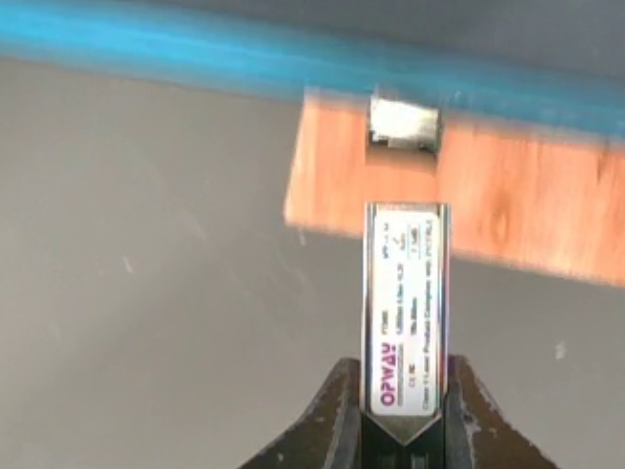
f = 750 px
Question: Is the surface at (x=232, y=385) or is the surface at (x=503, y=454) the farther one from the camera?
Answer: The surface at (x=232, y=385)

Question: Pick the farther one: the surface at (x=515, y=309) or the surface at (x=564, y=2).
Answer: The surface at (x=515, y=309)

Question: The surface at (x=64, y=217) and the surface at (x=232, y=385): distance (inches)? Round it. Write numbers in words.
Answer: Five inches

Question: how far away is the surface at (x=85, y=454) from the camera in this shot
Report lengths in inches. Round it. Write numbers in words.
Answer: Sixteen inches

